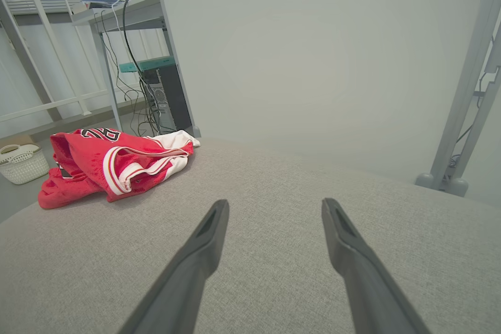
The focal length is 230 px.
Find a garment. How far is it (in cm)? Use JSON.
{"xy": [114, 163], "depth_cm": 32.4}
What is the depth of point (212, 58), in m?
0.809
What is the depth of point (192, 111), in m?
1.018
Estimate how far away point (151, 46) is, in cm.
239.7
